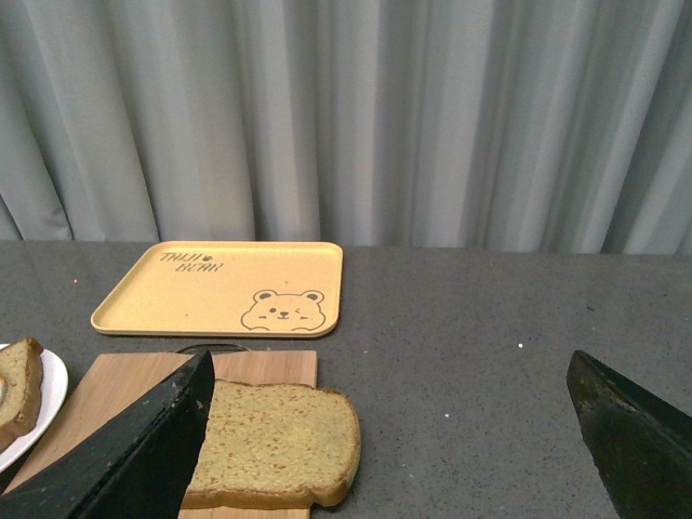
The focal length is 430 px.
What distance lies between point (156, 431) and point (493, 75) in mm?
650

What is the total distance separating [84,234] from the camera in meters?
0.748

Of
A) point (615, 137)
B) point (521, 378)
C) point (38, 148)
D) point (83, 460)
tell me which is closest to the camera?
point (83, 460)

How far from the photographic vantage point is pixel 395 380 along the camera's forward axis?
1.513 ft

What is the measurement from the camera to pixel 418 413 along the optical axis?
1.383 feet

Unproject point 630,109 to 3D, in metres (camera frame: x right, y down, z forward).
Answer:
(0.399, -0.218, 0.598)

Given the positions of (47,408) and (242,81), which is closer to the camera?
(47,408)

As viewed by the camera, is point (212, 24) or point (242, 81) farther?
point (242, 81)

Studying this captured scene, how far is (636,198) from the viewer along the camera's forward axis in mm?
681

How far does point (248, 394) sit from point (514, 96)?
0.554m

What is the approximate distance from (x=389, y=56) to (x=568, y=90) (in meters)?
0.252

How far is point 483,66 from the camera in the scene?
582 mm

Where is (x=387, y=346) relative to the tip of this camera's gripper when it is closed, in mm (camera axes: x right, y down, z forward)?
(40, 74, 408)

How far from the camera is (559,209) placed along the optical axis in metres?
0.709

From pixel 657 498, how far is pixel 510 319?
0.507 meters

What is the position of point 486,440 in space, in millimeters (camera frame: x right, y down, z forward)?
(129, 162, 396)

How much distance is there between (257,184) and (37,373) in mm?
409

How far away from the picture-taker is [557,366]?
48.0cm

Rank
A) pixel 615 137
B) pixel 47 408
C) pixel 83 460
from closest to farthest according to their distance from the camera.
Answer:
1. pixel 83 460
2. pixel 47 408
3. pixel 615 137

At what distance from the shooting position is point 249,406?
392 mm

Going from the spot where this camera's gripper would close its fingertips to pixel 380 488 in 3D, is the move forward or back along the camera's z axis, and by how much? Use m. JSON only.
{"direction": "forward", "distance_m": 0.257}

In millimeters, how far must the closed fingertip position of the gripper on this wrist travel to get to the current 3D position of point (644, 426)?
52

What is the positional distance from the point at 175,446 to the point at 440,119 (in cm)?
63.7

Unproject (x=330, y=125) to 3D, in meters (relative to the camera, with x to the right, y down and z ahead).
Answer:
(-0.026, -0.218, 0.674)

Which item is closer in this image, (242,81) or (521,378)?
(521,378)

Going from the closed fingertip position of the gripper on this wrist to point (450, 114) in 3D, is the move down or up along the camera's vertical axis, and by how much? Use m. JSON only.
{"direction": "up", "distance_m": 0.244}

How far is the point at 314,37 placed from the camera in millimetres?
602
